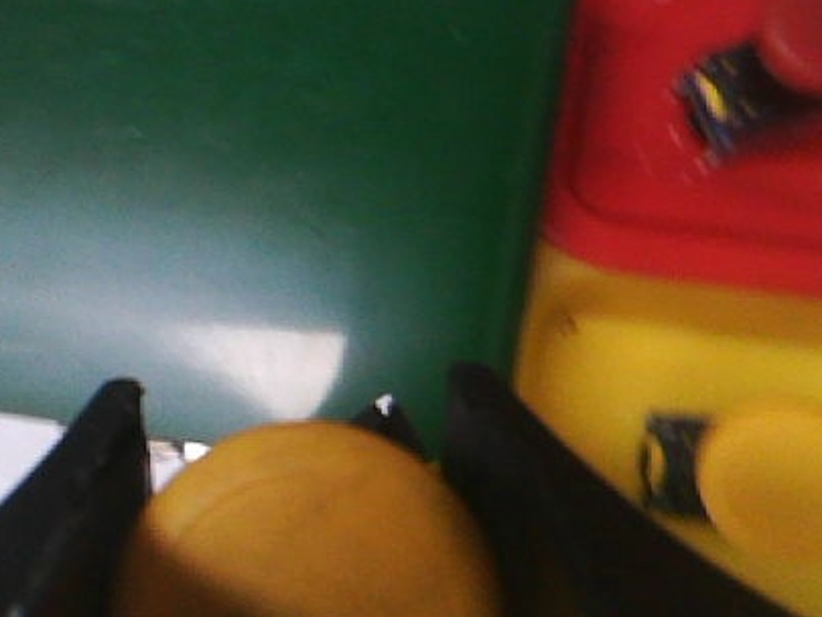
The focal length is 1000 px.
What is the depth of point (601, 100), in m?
0.325
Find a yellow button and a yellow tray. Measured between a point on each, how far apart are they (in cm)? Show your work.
Yellow button: at (784, 471), depth ≈ 22.7 cm
Yellow tray: at (622, 350), depth ≈ 30.8 cm
Offset across the image ≈ 1.6 cm
Depth offset = 30.8 - 22.7 = 8.1 cm
Total distance = sqrt(offset across the image^2 + depth offset^2) = sqrt(1.6^2 + 8.1^2) = 8.3 cm
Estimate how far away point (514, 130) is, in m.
0.257
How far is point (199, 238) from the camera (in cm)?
25.9
